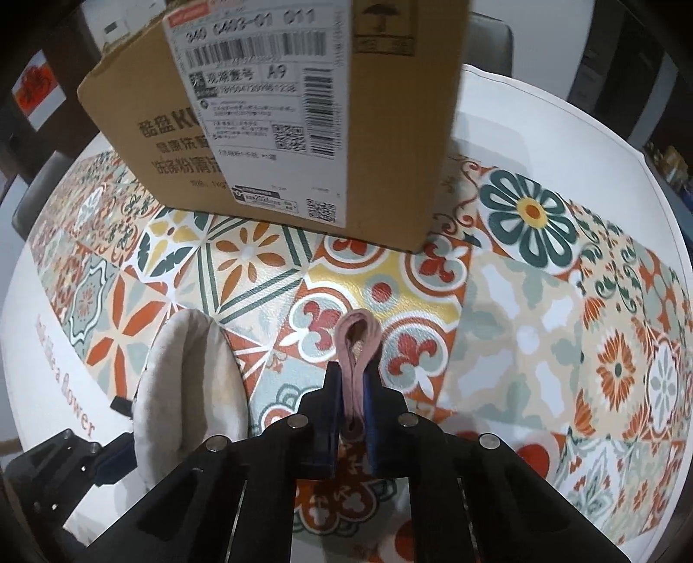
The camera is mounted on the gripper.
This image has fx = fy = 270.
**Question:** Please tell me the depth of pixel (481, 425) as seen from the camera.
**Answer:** about 11 cm

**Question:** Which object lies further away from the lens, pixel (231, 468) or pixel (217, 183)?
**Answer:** pixel (217, 183)

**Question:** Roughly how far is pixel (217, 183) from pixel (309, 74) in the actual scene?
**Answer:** about 10 cm

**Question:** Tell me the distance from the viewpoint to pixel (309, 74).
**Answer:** about 6 cm

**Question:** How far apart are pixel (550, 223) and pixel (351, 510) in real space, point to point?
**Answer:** about 23 cm

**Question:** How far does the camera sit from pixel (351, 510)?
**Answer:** about 10 cm

